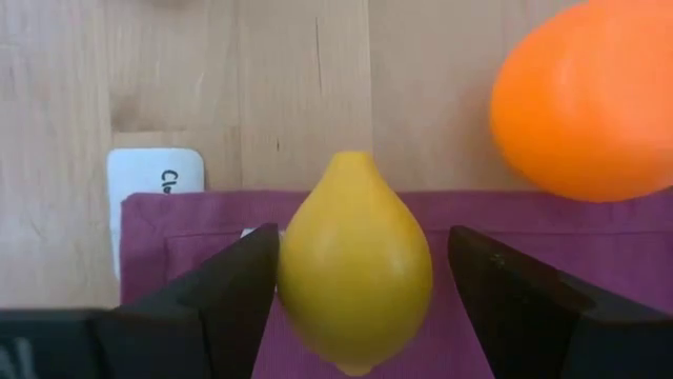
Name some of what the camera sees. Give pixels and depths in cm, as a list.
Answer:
- yellow lemon (355, 262): 8.5 cm

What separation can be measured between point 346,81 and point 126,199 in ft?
0.285

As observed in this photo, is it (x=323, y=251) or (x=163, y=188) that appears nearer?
(x=323, y=251)

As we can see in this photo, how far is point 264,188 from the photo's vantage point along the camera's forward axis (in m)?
0.123

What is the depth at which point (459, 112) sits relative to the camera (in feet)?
0.391

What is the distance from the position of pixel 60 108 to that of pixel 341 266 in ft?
0.400

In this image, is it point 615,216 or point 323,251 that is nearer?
point 323,251

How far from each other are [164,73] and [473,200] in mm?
119

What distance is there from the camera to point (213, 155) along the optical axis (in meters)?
0.124

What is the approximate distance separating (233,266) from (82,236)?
0.291 ft

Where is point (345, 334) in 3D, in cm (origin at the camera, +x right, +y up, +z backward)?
(0.3, -3.7, -8.7)

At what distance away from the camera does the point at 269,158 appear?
0.123 meters

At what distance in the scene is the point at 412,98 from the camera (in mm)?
120

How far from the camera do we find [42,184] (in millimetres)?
127

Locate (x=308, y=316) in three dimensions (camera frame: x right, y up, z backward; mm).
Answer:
(-7, -34, -89)

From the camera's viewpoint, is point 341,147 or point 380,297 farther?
point 341,147

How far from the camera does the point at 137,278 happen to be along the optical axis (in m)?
0.119

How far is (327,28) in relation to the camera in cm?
12.1
